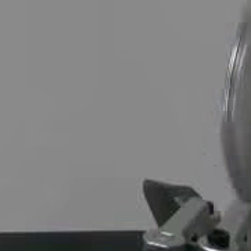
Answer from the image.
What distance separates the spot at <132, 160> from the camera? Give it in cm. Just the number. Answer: 60.3
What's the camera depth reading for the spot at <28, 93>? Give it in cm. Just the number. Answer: 55.9
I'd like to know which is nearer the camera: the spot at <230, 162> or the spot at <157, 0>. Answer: spot at <230, 162>
